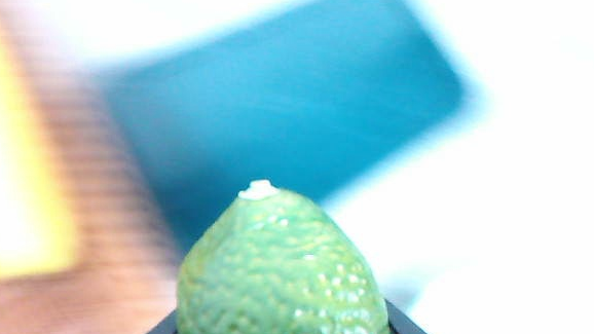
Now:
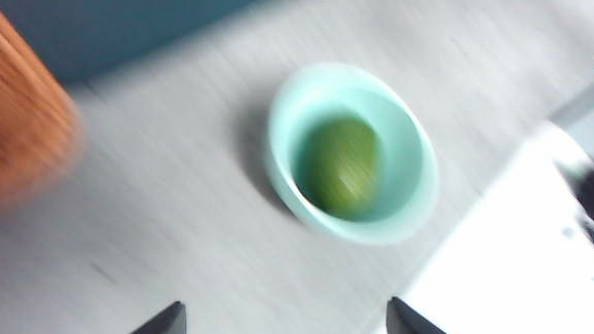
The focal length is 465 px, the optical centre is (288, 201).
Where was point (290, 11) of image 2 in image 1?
[422, 161]
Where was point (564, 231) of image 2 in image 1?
out of view
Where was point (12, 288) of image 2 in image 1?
out of view
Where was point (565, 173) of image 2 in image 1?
out of view
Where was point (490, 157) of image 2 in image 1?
out of view
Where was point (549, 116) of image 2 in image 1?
out of view
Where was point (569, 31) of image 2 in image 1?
out of view
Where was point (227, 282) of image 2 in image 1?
out of view
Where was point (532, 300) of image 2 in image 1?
out of view
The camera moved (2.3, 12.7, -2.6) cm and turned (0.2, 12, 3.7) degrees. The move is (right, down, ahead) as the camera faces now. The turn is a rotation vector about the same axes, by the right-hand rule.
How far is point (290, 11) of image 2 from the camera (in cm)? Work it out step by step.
Same point in image 1: (422, 161)
Lens distortion: small
With the camera's turn undone = (422, 161) rotated by (-0.2, -12, -3.7) degrees = (319, 159)
Disparity in y = 159 − 11 = 148 px
Pixels from centre = 159 − 201 = -42 px
Depth = (focal length × move down − pixels from centre × move ahead) ÷ disparity = (465 × 12.7 − (-42) × (-2.6)) ÷ 148 = (5905.5 − 109.2) ÷ 148 = 5796.3 ÷ 148 = 39.2 cm
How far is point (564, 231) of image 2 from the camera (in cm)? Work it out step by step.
Same point in image 1: out of view, so can't triangulate
Depth ≈ 45.4 cm
